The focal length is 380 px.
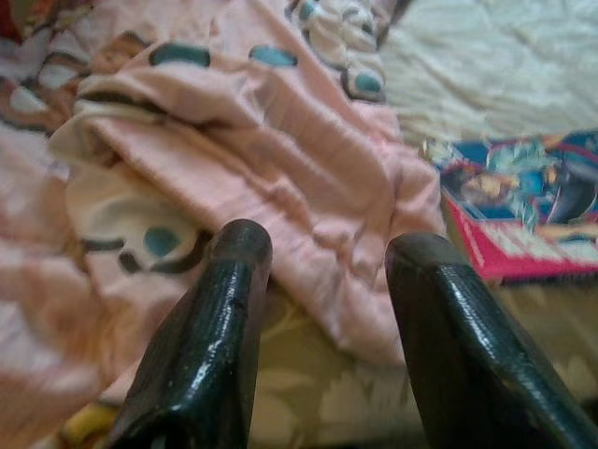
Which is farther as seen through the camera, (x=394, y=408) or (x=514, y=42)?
(x=514, y=42)

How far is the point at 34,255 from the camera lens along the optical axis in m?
0.23

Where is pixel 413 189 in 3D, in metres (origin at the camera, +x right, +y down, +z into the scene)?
(0.087, -0.028, 0.288)

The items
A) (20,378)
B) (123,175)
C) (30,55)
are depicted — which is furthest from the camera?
(30,55)

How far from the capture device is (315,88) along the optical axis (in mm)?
352

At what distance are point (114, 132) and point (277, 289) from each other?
0.500 feet

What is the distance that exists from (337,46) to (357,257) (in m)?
0.26

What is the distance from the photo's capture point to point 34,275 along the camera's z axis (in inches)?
8.54

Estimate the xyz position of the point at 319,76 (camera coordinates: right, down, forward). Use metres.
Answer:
(0.018, -0.143, 0.360)

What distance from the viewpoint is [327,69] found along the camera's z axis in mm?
393

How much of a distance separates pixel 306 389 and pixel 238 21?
373 millimetres

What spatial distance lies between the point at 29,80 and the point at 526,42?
1.994ft

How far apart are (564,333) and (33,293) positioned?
13.60 inches

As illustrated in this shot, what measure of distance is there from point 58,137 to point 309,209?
0.18 m

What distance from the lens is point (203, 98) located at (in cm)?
27.0

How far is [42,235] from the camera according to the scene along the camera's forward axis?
242 millimetres

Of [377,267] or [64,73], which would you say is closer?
[377,267]

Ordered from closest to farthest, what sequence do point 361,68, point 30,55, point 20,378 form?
point 20,378
point 361,68
point 30,55

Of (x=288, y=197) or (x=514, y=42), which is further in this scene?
(x=514, y=42)

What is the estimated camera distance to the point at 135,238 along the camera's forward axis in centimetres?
23.4

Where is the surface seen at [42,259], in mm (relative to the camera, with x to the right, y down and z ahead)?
(-153, 20, 224)

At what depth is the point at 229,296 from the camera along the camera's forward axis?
6.4 cm

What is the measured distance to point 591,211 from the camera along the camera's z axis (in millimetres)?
303
